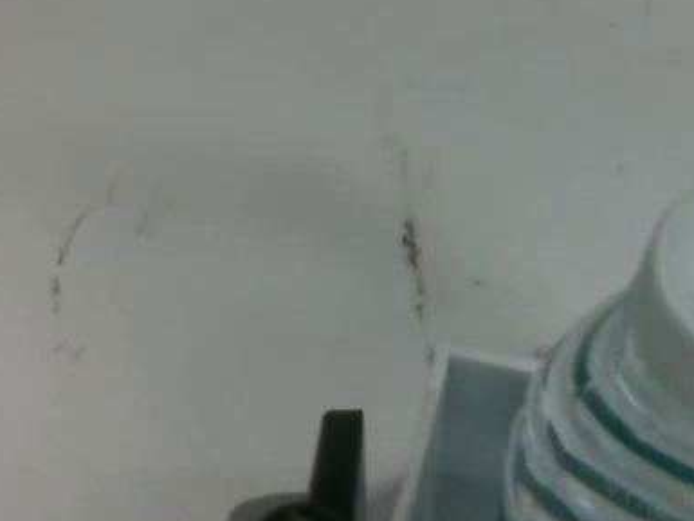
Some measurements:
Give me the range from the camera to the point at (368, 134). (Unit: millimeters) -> 398
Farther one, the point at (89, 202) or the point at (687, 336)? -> point at (89, 202)
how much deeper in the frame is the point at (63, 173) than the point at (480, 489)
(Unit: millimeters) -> 86
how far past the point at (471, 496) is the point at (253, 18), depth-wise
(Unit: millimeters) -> 123
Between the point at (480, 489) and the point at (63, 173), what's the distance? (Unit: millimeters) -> 189
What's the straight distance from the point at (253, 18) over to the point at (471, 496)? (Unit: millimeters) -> 217
